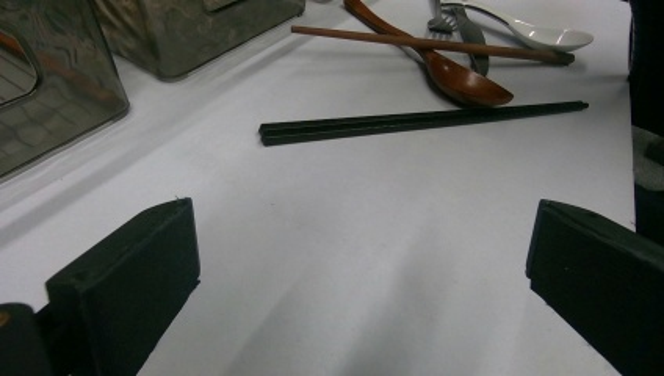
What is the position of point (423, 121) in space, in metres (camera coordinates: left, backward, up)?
(-0.058, -0.215, 0.042)

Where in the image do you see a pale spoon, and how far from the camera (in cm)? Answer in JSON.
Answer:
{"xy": [541, 32], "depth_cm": 30.7}

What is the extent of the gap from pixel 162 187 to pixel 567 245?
0.523ft

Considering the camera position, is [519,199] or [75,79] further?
[519,199]

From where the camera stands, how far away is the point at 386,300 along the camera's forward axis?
0.141 meters

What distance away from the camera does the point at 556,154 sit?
0.712 ft

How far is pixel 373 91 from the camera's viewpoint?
234 millimetres

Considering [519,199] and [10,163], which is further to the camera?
[519,199]

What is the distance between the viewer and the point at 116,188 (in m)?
0.158

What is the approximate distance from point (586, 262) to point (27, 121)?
0.673 feet

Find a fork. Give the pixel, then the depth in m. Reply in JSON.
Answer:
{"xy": [443, 24], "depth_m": 0.307}

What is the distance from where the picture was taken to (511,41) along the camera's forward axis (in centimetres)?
31.5

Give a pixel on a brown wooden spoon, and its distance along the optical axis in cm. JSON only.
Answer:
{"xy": [461, 77], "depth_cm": 23.0}

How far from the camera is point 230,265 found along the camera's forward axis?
0.142 metres

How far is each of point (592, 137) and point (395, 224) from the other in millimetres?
174

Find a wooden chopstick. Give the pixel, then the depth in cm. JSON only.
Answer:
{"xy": [431, 43], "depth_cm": 25.5}

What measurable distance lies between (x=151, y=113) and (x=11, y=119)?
0.200 feet

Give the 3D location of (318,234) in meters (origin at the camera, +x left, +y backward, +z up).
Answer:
(0.006, -0.157, -0.021)

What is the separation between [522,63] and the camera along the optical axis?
0.290 metres

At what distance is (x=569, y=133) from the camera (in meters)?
0.234

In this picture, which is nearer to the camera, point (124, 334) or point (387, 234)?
point (124, 334)
